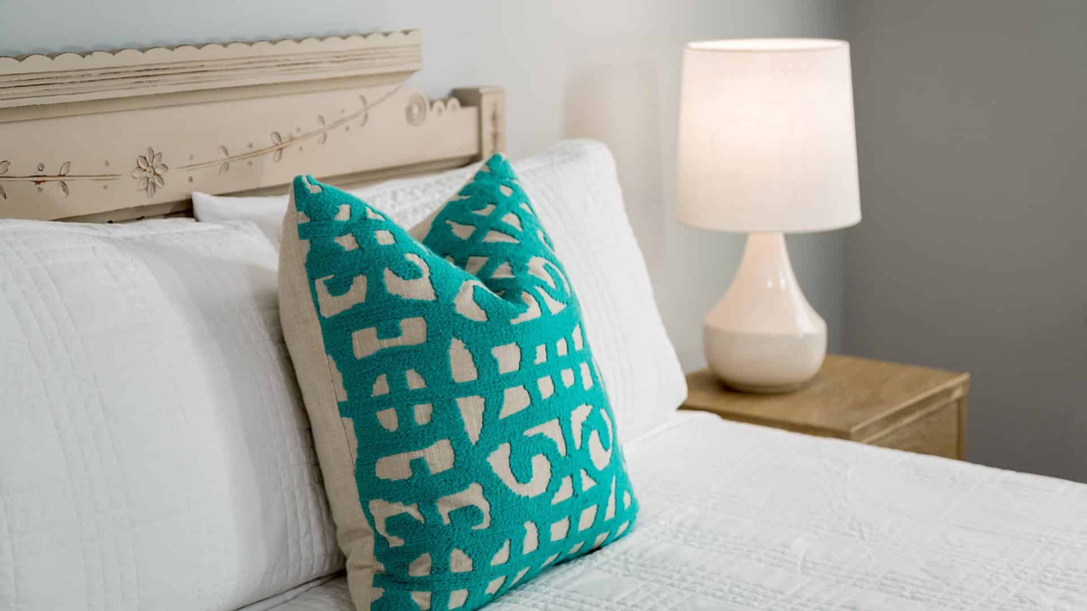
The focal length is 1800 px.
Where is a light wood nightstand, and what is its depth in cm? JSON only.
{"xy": [855, 404], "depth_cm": 249.0}
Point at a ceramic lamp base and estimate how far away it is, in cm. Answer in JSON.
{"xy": [764, 324], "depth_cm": 250.7}
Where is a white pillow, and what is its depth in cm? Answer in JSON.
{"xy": [584, 253], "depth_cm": 212.7}
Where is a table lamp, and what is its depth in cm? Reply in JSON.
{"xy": [767, 192], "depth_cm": 244.7}
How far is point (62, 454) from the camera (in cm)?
164.3
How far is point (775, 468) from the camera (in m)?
2.089
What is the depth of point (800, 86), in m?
2.417
